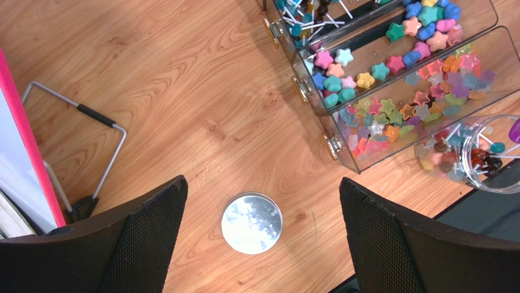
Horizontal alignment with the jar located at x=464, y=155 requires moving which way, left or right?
Right
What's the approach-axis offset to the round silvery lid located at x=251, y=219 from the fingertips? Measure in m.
About 0.077 m
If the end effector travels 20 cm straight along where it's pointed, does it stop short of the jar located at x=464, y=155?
Nope
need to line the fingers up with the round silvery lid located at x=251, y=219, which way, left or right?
Left
